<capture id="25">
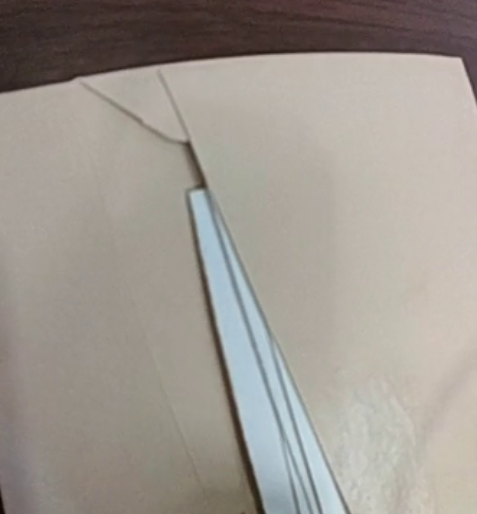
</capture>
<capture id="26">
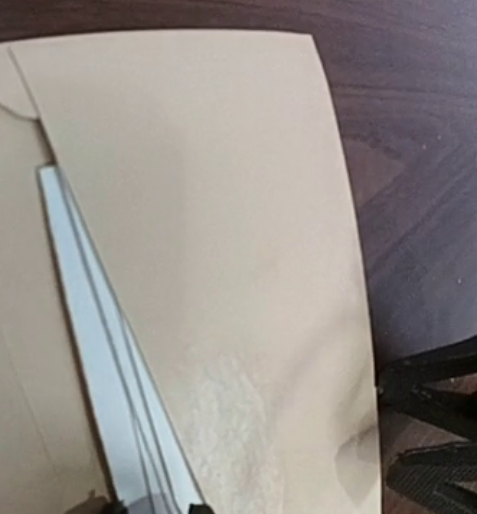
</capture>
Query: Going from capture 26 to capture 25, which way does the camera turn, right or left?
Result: left
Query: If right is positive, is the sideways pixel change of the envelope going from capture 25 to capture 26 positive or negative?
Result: negative
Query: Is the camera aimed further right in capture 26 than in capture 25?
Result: yes
